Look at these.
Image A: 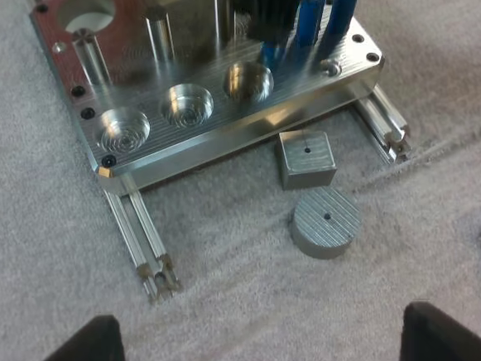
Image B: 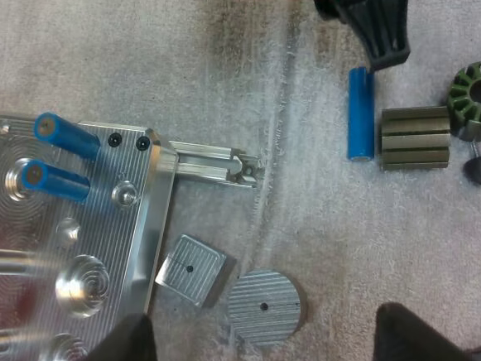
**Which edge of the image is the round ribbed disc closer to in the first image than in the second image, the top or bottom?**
Top

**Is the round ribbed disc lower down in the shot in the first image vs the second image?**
No

